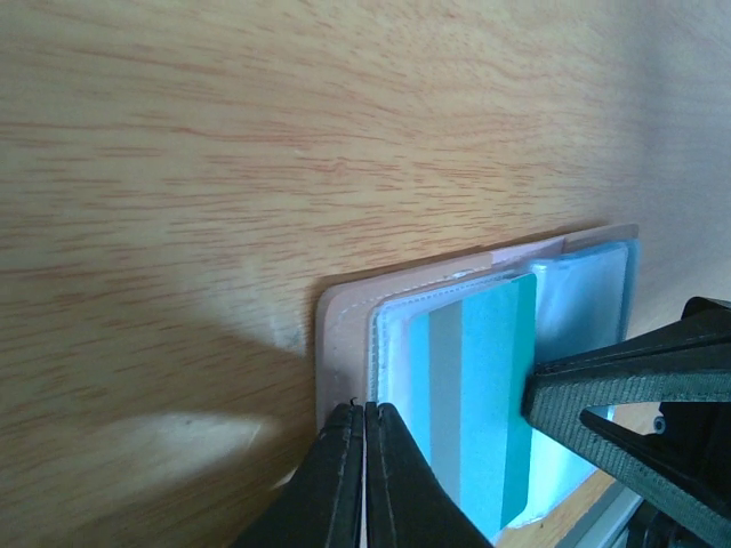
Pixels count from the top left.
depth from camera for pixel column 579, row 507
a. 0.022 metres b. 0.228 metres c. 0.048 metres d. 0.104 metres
b
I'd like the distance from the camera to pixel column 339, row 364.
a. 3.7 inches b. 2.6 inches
a
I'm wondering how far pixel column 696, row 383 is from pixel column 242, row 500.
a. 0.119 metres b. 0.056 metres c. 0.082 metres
a
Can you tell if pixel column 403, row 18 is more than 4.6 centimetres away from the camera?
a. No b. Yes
b
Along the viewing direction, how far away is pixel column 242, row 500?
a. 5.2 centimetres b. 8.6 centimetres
b
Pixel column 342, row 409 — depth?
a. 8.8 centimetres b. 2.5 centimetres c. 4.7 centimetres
a
